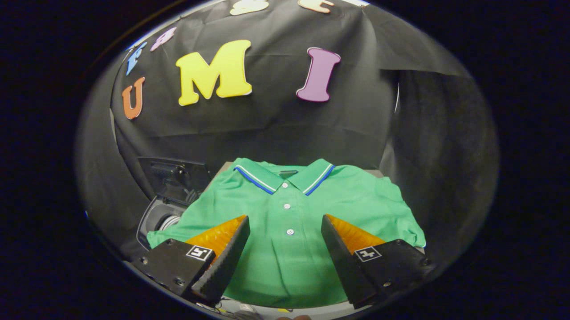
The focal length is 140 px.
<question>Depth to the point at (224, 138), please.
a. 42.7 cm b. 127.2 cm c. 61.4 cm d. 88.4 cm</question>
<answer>c</answer>
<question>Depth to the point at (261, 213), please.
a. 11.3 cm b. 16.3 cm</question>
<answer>b</answer>
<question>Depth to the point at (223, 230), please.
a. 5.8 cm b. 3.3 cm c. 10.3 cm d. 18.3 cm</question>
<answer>c</answer>
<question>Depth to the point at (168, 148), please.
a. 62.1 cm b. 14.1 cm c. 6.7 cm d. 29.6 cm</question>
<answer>a</answer>
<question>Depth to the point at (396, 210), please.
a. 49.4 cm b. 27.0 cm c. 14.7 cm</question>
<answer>c</answer>
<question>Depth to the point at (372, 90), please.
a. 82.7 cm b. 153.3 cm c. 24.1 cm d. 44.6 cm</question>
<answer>d</answer>
